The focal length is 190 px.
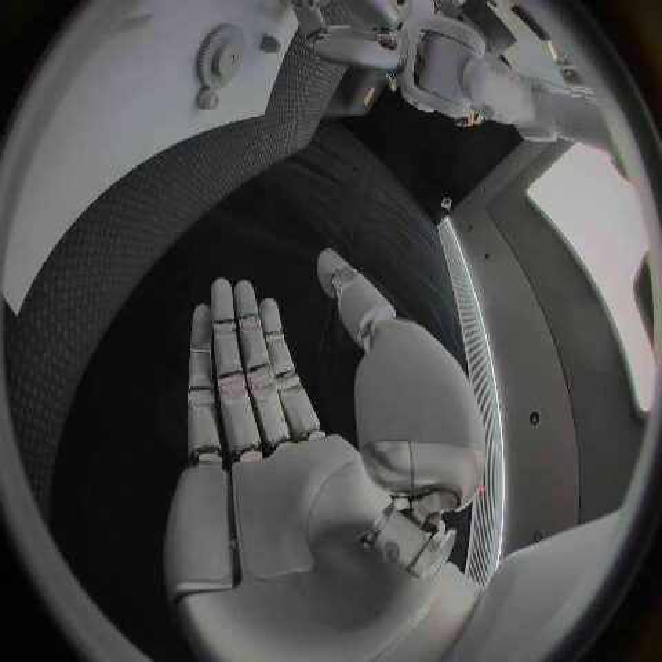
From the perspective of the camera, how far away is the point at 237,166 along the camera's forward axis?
0.284m

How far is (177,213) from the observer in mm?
198

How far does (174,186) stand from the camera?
16.4 cm

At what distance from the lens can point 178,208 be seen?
19.6cm

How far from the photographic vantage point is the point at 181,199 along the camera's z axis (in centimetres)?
19.1

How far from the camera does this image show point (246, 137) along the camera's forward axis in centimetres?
24.5

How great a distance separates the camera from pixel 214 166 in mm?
220
